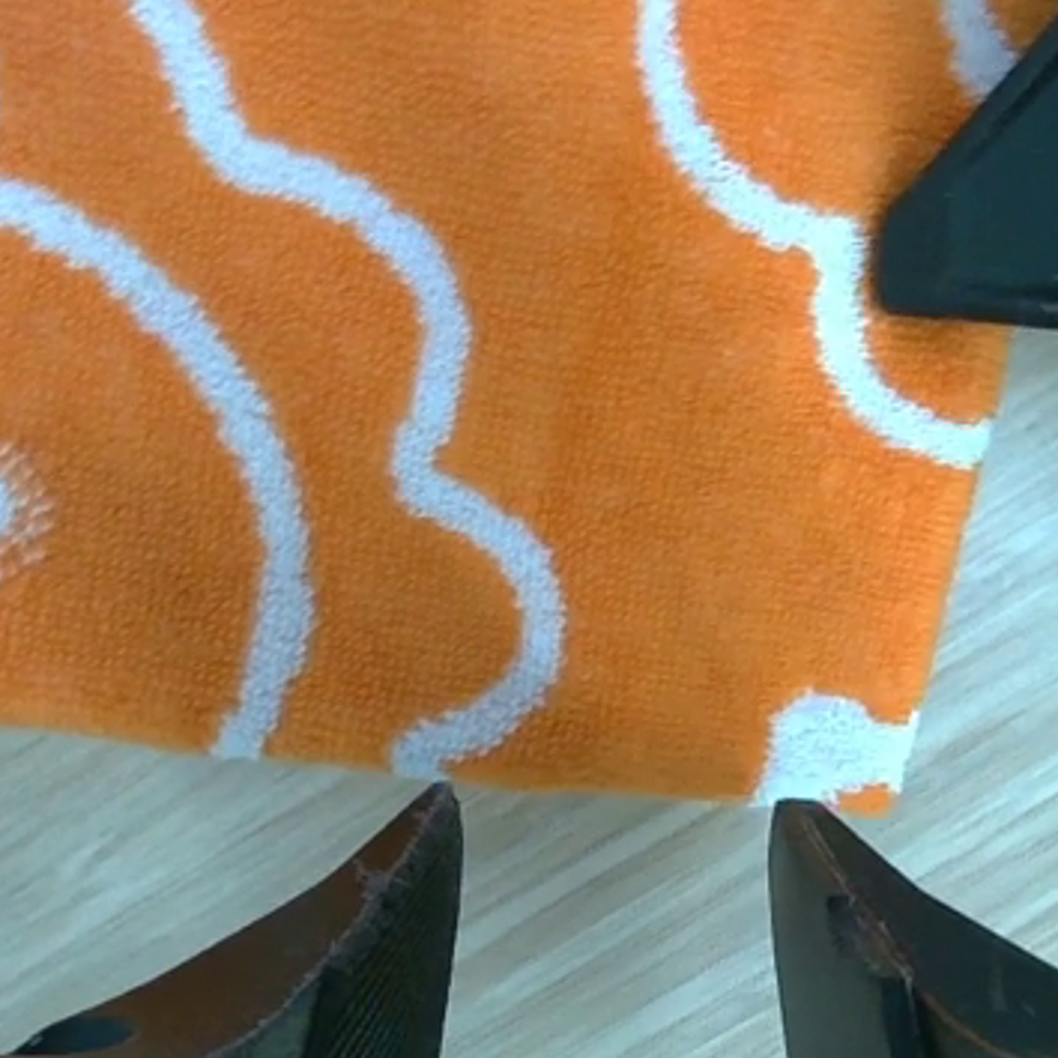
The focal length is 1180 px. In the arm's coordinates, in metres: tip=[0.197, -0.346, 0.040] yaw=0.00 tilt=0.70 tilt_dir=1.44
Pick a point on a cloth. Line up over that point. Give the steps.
Cloth: at (300, 360)
Spot straight below the gripper: (608, 774)
Error right in the image ~ -0.040 m
Error up in the image ~ 0.058 m
Image right, in the arm's axes = (cos(yaw), sin(yaw)) = (cos(0.00), sin(0.00)) = (1.000, 0.000)
Image up, in the arm's axes = (-sin(yaw), cos(yaw)) = (0.000, 1.000)
Move = error right * image right + error up * image up = -0.040 * (1.000, 0.000) + 0.058 * (0.000, 1.000) = (-0.040, 0.058) m
Target = tip + move = (0.197, -0.346) + (-0.040, 0.058) = (0.157, -0.288) m
Length of the move = sqrt((-0.040)**2 + 0.058**2) = 0.070 m
Lined up before the move (within 0.02 m)? 0.070 >= 0.02, so no
